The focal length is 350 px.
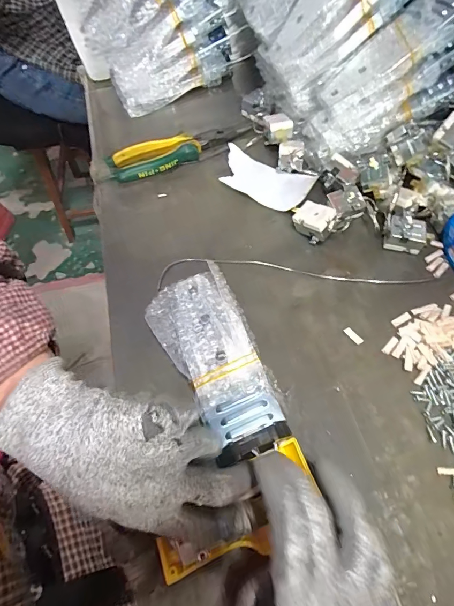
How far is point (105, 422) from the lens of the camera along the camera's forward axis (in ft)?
0.759

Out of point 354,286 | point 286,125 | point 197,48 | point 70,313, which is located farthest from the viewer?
point 70,313

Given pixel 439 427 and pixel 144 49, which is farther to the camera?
pixel 144 49

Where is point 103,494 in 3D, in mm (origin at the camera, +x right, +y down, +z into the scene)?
(-73, 114, 224)

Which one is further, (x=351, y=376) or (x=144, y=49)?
(x=144, y=49)

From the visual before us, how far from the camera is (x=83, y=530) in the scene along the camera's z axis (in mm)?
391

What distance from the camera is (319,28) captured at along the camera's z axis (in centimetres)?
34.2

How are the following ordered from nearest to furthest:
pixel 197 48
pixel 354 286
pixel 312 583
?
pixel 312 583 → pixel 354 286 → pixel 197 48

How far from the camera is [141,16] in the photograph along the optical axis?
1.390ft

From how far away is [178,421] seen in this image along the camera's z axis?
24.0 centimetres

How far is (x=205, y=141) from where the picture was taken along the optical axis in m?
0.448

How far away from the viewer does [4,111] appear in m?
0.902

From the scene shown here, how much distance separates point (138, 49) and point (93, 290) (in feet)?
3.181

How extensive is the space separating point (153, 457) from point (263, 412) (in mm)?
96

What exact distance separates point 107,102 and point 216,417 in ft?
1.550

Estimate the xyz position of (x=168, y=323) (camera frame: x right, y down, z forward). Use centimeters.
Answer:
(-5.4, 1.8, 33.8)

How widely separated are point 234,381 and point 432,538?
7.46 inches

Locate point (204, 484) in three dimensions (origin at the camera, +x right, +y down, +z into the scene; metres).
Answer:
(-0.013, 0.110, 0.223)

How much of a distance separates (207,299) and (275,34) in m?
0.321

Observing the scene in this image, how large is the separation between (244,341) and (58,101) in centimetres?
85.8

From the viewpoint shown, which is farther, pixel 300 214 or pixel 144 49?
pixel 144 49

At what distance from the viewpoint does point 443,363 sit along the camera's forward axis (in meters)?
0.315

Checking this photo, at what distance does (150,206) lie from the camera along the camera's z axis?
424 mm
